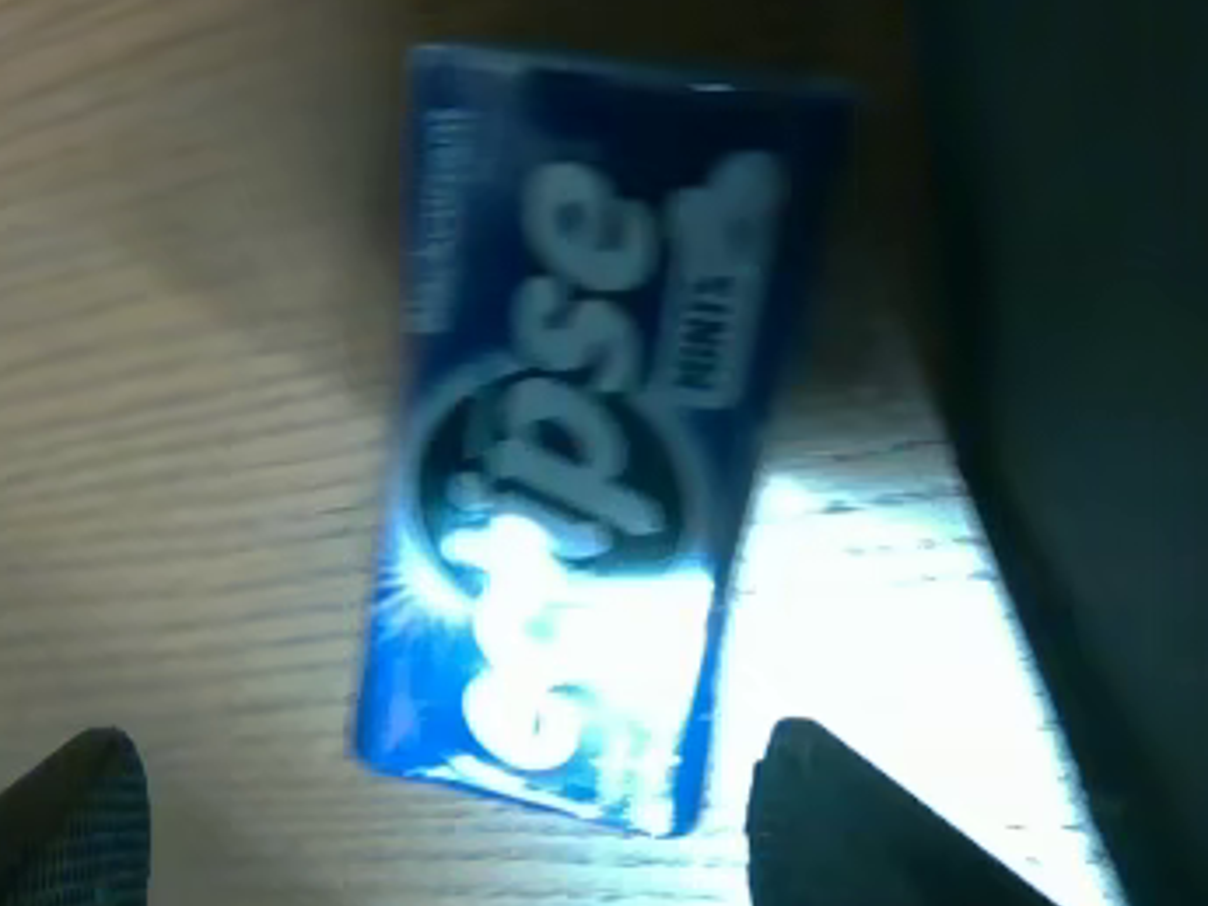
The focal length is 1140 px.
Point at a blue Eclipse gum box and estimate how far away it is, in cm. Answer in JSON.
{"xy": [621, 183], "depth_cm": 9.7}
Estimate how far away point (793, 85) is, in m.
0.093
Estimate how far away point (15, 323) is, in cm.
14.8
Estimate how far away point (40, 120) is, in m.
0.138
